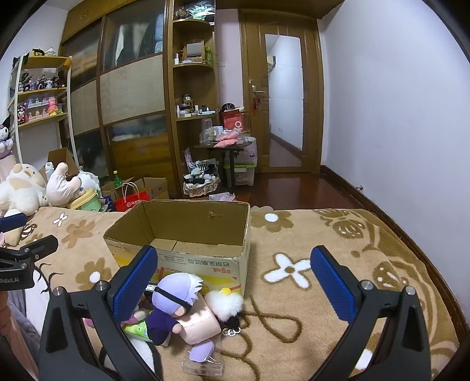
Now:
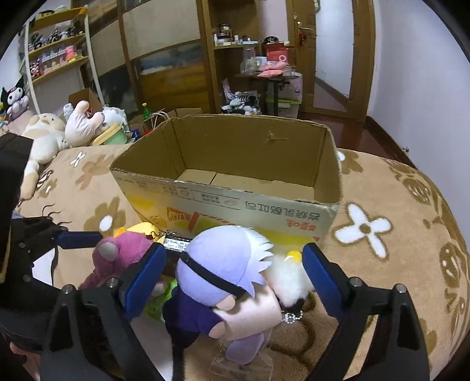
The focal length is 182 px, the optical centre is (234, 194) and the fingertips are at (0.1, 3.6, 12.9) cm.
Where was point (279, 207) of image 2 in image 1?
[205, 261]
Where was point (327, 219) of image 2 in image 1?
[235, 265]
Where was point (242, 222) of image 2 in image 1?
[188, 271]
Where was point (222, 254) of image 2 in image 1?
[176, 285]
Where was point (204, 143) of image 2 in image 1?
[167, 220]
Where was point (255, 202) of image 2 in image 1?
[193, 259]
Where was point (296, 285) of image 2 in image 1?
[226, 307]
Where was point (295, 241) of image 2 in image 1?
[223, 281]
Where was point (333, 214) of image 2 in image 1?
[237, 262]
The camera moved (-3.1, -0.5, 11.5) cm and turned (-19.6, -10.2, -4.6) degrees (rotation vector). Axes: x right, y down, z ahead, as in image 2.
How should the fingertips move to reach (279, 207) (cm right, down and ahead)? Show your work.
Same point in image 1: (205, 261)
Lens distortion: too large to triangulate
Depth ≈ 12.8 cm
Right of the camera = (x − centre x) × depth ÷ focal length = (279 − 234) × 12.8 ÷ 182 = 3.2 cm
Down from the camera = (y − centre y) × depth ÷ focal length = (207 − 194) × 12.8 ÷ 182 = 0.9 cm
From the fingertips = (right, down, depth) − fingertips = (3.2, 0.9, 12.8) − (0.1, 3.6, 12.9) = (3.1, -2.7, -0.1) cm
Between the fingers? no
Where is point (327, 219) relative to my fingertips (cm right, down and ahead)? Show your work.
Same point in image 1: (235, 265)
Lens distortion: too large to triangulate
Depth ≈ 12.0 cm
Right of the camera ≈ 6.9 cm
Down from the camera ≈ 1.8 cm
From the fingertips = (right, down, depth) − fingertips = (6.9, 1.8, 12.0) − (0.1, 3.6, 12.9) = (6.8, -1.8, -0.9) cm
Between the fingers? no
